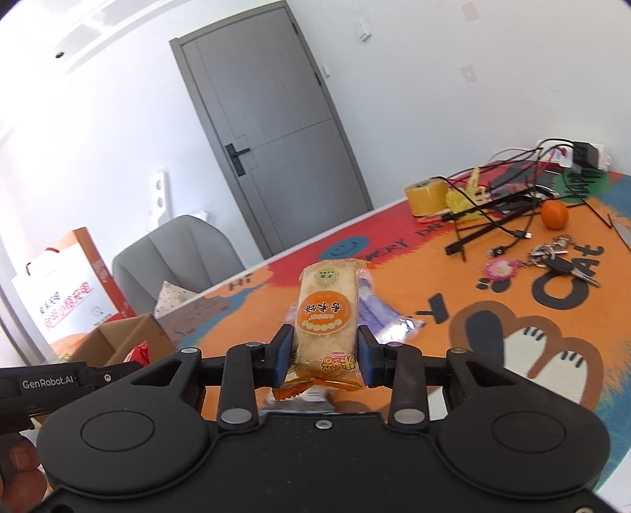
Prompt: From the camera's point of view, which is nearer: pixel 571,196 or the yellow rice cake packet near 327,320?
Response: The yellow rice cake packet near 327,320 is closer.

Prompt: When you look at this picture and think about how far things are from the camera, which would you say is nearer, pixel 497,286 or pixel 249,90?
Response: Looks like pixel 497,286.

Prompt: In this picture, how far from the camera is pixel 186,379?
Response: The camera is 2.8 inches from pixel 186,379.

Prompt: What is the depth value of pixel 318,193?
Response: 80.7 inches from the camera.

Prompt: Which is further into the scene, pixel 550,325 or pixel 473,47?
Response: Pixel 473,47, I'd say.

